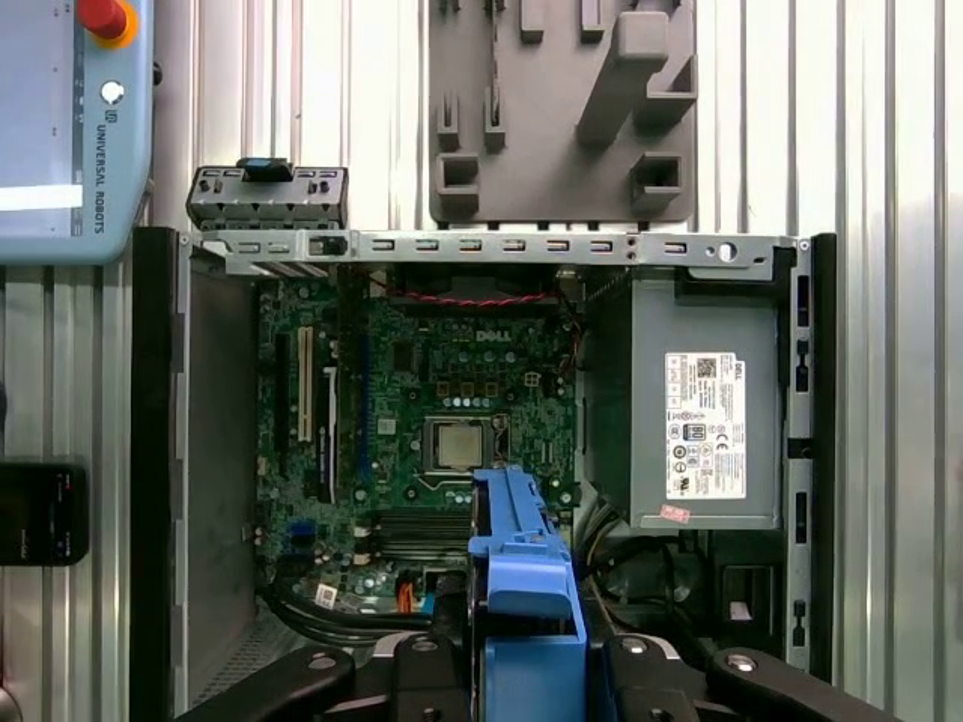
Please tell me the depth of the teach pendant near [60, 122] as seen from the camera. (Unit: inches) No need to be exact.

17 in.

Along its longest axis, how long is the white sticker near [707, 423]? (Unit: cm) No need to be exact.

8 cm.

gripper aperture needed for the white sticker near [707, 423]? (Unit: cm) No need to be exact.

4 cm.

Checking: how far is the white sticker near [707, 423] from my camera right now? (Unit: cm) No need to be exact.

31 cm.

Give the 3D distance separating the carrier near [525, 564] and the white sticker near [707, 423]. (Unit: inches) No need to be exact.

8 in.

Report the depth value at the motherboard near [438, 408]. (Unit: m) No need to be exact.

0.45 m.

